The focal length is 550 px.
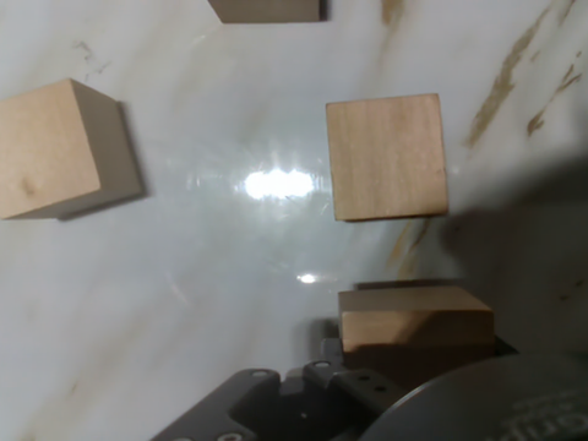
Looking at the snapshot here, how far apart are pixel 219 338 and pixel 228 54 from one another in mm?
146

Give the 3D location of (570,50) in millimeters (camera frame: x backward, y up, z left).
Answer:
(-271, 84, -136)

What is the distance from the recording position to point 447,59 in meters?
0.276

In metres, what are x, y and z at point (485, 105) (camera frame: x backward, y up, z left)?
(-0.274, 0.057, -0.096)

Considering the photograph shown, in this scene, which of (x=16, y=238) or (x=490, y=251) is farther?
(x=16, y=238)

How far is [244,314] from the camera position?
286 mm

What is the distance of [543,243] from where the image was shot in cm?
27.2

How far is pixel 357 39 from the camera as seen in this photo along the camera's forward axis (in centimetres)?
28.0

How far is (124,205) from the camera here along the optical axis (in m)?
0.292

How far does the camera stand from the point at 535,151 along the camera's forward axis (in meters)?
0.272

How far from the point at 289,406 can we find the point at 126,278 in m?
0.184

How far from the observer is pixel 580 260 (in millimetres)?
270

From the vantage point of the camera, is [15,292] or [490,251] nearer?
[490,251]

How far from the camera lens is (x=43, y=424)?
0.295 m

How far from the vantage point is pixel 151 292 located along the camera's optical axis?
0.291 m

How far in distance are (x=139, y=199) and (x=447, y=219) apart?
15.9cm

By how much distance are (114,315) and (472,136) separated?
0.205 m

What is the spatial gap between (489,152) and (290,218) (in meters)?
0.105

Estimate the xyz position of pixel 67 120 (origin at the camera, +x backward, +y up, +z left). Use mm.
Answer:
(-242, 43, 97)

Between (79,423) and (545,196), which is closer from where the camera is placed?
(545,196)

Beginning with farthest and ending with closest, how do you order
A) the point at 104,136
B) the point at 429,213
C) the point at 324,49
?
the point at 324,49, the point at 104,136, the point at 429,213

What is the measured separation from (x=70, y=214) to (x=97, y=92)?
0.222 ft

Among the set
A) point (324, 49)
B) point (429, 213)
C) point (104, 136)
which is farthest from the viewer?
point (324, 49)
